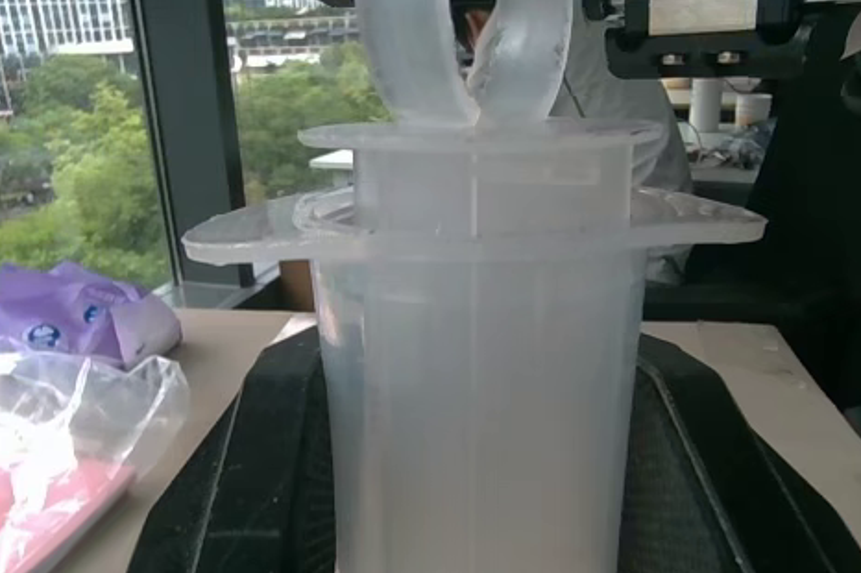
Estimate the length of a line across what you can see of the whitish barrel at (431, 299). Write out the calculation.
True span ≈ 5.4 cm
Edges: (197, 227), (635, 362)
Span in pixels = √((635 − 197)² + (362 − 227)²) = 458 px
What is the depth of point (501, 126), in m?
0.073
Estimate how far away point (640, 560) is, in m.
0.079
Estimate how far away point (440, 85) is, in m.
0.073
